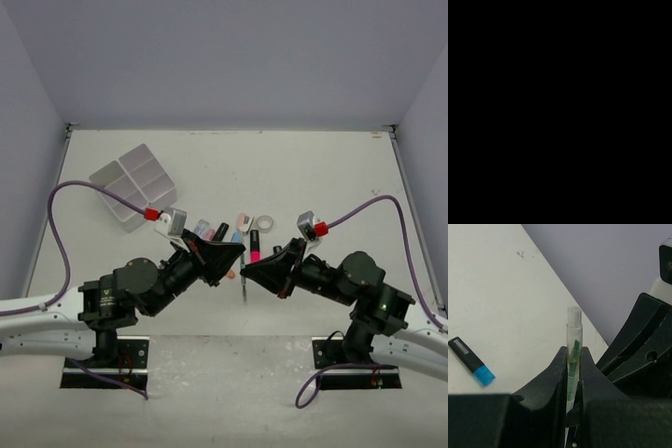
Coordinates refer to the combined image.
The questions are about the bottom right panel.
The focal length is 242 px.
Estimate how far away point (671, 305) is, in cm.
21.4
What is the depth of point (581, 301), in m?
0.822
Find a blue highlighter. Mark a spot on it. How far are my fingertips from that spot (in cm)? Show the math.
Where the fingertips would meet: at (572, 365), depth ≈ 14.8 cm
Blue highlighter: at (471, 359), depth ≈ 43.5 cm
Forward = object depth - fingertip depth = 43.5 - 14.8 = 28.7 cm
Right of the fingertips ≈ -19.9 cm
Down from the fingertips ≈ 3.8 cm
Distance = √(forward² + right² + down²) = √(28.7² + (-19.9)² + 3.8²) = 35.1 cm
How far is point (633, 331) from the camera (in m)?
0.204
